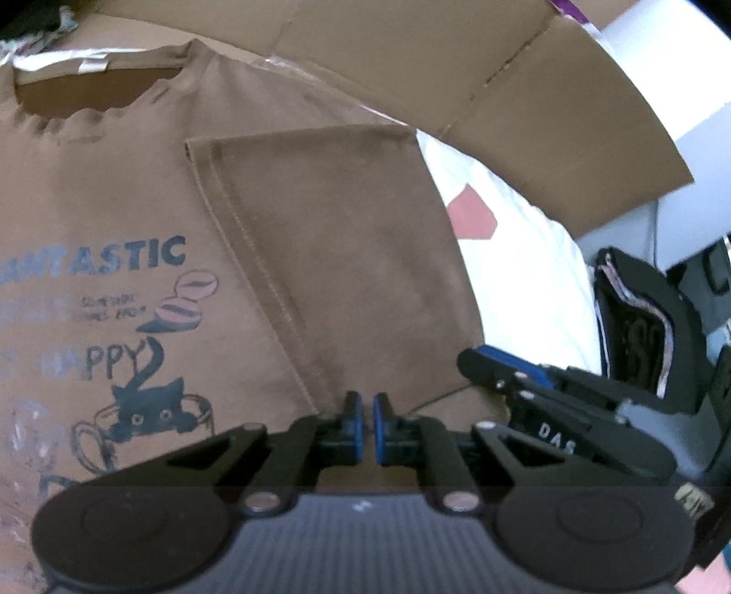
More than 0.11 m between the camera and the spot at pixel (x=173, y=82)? yes
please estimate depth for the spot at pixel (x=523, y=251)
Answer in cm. 27.7 cm, roughly.
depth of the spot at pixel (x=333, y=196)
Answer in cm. Close to 19.2 cm.
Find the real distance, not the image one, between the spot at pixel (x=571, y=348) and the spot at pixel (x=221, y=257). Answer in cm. Roughly 28.7 cm.
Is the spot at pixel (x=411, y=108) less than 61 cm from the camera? yes
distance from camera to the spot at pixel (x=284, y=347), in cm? Estimated at 15.0 cm.
